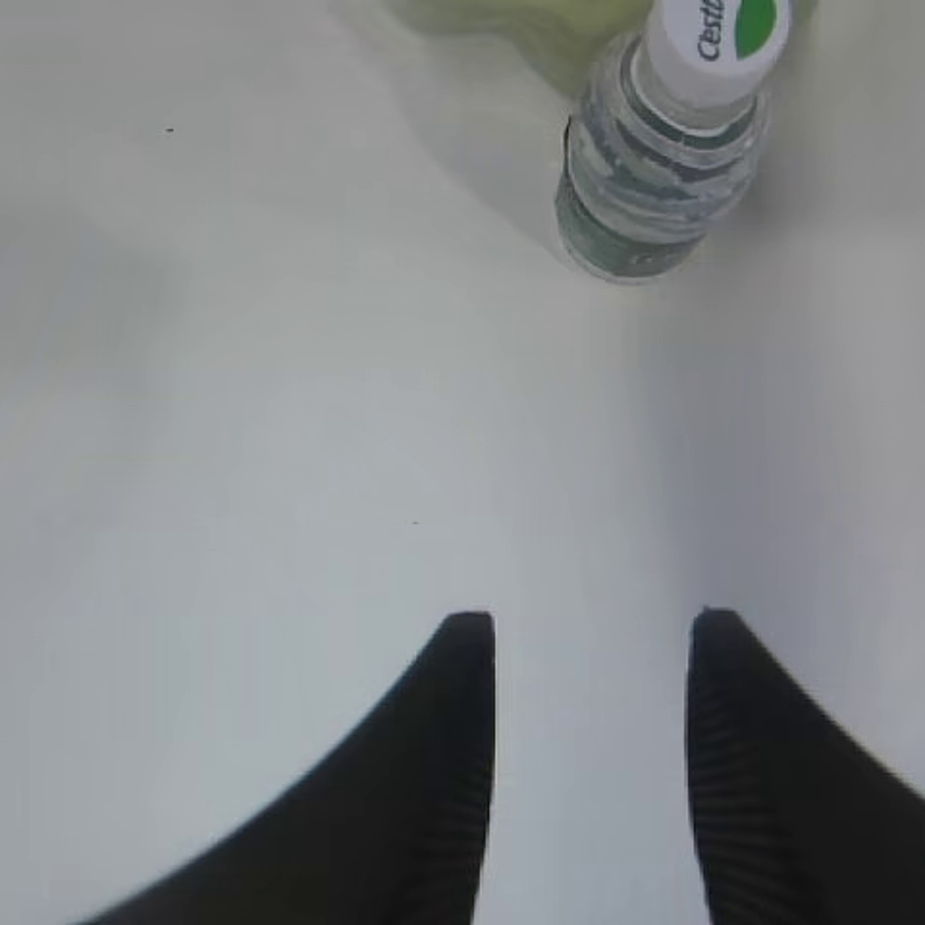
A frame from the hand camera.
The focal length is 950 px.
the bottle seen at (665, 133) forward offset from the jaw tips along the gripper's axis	169 mm
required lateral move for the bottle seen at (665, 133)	right
